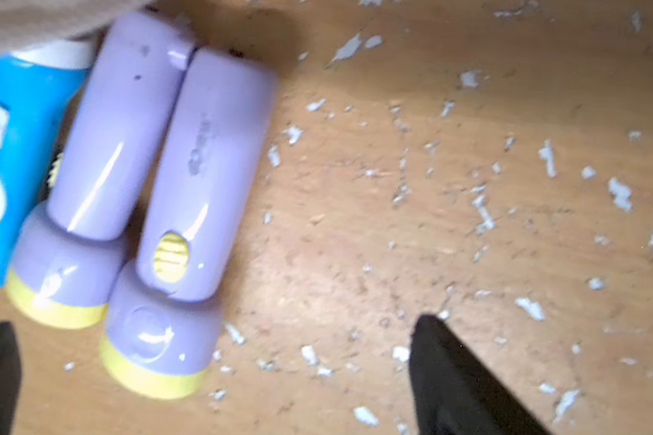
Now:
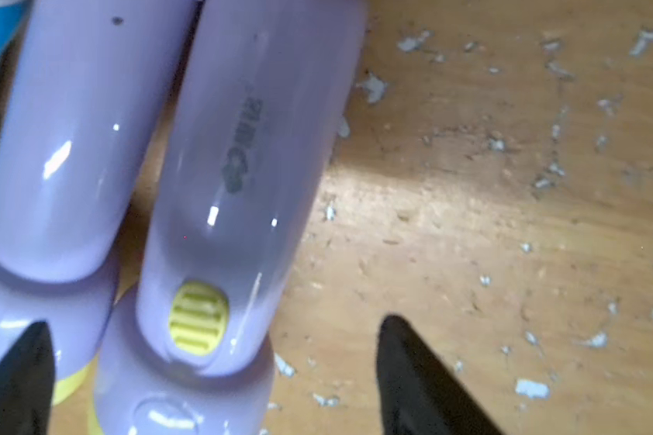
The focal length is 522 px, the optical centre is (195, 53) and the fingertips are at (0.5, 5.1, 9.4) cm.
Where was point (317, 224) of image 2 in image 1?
[259, 226]
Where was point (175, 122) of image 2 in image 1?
[166, 145]
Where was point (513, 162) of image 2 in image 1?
[379, 184]
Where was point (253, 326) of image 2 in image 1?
[208, 273]
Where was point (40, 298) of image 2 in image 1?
[82, 246]
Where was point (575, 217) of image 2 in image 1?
[419, 223]
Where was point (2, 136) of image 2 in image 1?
[66, 149]
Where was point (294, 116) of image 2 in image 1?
[235, 137]
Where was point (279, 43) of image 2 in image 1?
[226, 94]
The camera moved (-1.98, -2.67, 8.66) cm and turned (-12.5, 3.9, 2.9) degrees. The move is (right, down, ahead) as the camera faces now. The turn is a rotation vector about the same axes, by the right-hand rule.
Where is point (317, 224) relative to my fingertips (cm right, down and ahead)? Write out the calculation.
Match in image 1: (259, 226)
Lens distortion: small
Corrected for the turn = (259, 226) rotated by (12.5, -3.9, -2.9) degrees = (226, 103)
Disparity in y = 103 - 224 = -121 px
Pixels from centre = 103 - 53 = 50 px
Depth = (focal length · move down - pixels from centre · move ahead) / disparity = (522 · (-2.67) - 50 · 8.66) / (-121) = (-1393.74 - 433) / (-121) = -1826.74 / (-121) = 15.1 cm
Right of the camera ≈ 3.5 cm
Down from the camera ≈ 4.6 cm
From the fingertips = (right, down, depth) - fingertips = (3.5, 4.6, 15.1) - (0.5, 5.1, 9.4) = (3.0, -0.5, 5.7) cm
Would the fingertips close on that exact spot? no
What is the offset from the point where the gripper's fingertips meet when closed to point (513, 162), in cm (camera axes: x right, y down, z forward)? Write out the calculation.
Match in image 1: (379, 184)
Lens distortion: small
Corrected for the turn = (379, 184) rotated by (12.5, -3.9, -2.9) degrees = (339, 58)
Disparity in x = 339 - 513 = -174 px
Pixels from centre = 339 - 195 = 144 px
Depth = (focal length · move right - pixels from centre · move ahead) / disparity = (522 · (-1.98) - 144 · 8.66) / (-174) = (-1033.56 - 1247.04) / (-174) = -2280.6 / (-174) = 13.1 cm
Right of the camera = (x - centre x) · depth / focal length = (513 - 195) · 13.1 / 522 = 8.0 cm
Down from the camera = (y - centre y) · depth / focal length = (162 - 53) · 13.1 / 522 = 2.7 cm
From the fingertips = (right, down, depth) - fingertips = (8.0, 2.7, 13.1) - (0.5, 5.1, 9.4) = (7.5, -2.4, 3.7) cm
Would the fingertips close on that exact spot? no
